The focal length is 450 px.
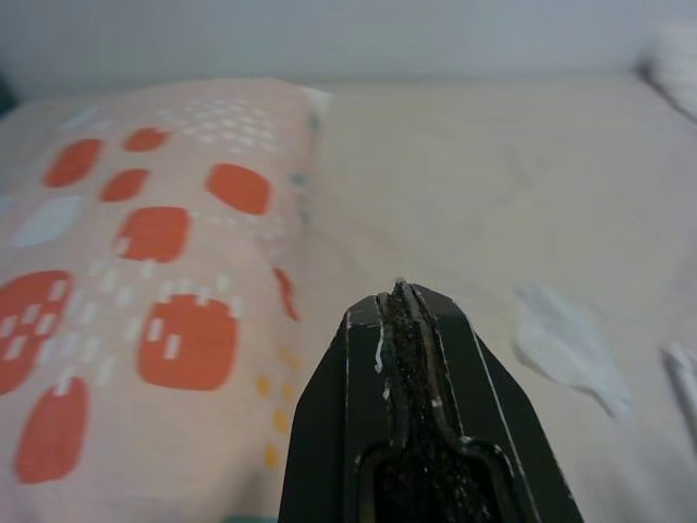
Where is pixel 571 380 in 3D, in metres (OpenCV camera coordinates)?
(0.214, 0.115, 0.434)

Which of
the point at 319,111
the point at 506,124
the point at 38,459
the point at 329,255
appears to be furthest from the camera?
the point at 506,124

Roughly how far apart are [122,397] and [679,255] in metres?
0.62

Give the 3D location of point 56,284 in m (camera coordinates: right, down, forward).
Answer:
(-0.213, 0.015, 0.318)

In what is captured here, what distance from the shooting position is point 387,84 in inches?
34.83

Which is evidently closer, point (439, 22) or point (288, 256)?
point (288, 256)

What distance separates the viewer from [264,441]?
0.960 feet

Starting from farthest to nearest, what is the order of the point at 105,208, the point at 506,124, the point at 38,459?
the point at 506,124, the point at 105,208, the point at 38,459

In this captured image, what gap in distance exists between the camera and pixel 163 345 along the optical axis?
29.6 cm

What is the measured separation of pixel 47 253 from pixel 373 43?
2.382ft

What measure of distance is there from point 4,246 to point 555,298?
52.8 centimetres

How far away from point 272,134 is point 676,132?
0.72m

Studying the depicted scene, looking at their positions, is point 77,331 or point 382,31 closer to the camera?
point 77,331

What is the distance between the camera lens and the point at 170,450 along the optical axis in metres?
0.27

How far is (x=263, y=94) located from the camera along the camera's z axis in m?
0.56

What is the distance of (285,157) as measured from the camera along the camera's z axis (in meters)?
0.49

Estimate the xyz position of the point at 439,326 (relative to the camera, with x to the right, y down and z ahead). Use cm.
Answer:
(1.5, 1.1, 7.8)

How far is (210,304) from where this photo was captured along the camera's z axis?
0.32 metres

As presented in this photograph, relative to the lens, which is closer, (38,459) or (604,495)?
(38,459)

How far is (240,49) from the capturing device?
2.813 ft

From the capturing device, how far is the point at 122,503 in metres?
0.25

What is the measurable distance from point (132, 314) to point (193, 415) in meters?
0.08

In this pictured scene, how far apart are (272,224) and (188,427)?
193mm
